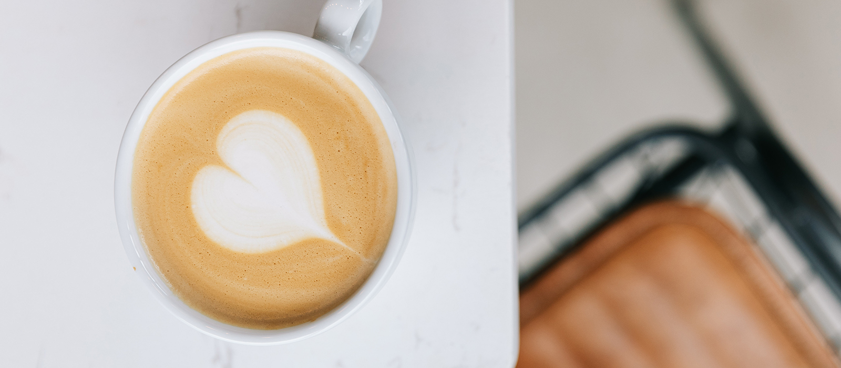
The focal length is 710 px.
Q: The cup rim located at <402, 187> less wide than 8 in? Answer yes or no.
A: yes
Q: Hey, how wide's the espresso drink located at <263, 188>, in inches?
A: 3.2
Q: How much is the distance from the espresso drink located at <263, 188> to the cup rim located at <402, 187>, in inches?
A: 1.8
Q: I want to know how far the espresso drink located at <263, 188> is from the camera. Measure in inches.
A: 8.8
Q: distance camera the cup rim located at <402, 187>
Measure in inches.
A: 8.3
